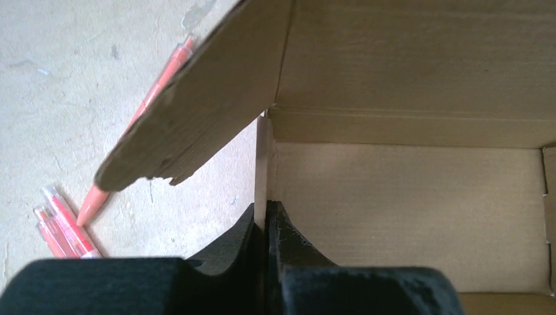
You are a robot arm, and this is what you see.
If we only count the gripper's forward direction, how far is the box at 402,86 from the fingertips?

The remaining forward travel before the fingers are even with the box at 402,86 is 1.1 cm.

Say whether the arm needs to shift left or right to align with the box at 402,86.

The box at 402,86 is positioned to the gripper's right.

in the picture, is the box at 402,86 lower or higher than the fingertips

The box at 402,86 is higher in the picture.

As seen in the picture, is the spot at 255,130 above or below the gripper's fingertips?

The spot at 255,130 appears above the gripper's fingertips in the picture.

